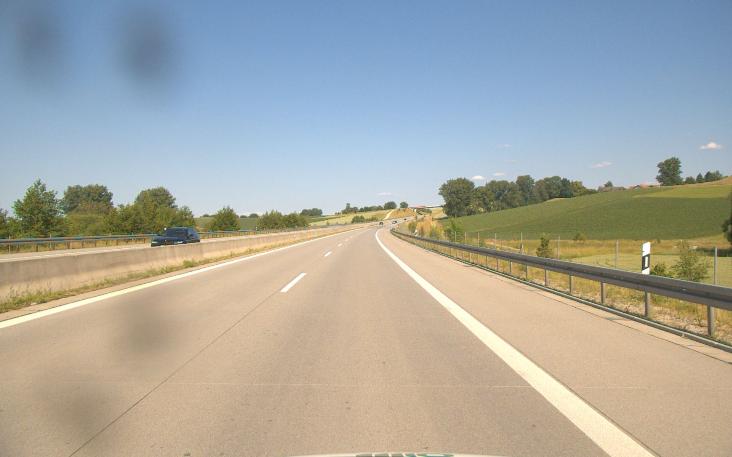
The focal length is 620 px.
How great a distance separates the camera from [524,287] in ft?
53.7

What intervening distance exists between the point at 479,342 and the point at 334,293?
6369 millimetres

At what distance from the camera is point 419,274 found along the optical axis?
20285mm

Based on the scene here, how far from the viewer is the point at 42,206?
46325 millimetres

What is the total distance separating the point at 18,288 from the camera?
11.8 m

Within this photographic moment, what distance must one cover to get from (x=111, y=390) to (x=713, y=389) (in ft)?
18.8

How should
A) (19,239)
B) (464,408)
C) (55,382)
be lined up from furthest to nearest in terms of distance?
1. (19,239)
2. (55,382)
3. (464,408)

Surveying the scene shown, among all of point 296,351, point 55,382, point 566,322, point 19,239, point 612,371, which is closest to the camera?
point 55,382

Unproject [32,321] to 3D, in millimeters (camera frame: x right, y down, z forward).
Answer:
(-5416, 1473, 9807)

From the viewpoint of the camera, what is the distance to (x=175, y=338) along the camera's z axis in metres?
8.35

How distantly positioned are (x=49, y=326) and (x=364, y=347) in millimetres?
4921

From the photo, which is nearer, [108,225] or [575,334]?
[575,334]

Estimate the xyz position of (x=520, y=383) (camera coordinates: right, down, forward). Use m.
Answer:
(1.50, 1.52, 6.19)

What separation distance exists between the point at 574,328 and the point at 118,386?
6.75 m

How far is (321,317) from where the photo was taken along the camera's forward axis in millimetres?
10477

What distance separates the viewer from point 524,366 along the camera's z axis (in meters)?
6.91

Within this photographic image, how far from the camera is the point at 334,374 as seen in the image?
644 centimetres

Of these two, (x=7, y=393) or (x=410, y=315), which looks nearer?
(x=7, y=393)

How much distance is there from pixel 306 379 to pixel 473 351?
8.04 feet

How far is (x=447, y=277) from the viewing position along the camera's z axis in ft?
64.0

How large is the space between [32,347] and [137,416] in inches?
142

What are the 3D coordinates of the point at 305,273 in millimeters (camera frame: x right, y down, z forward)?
(-2203, 1532, 20412)

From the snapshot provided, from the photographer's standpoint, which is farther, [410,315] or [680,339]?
[410,315]
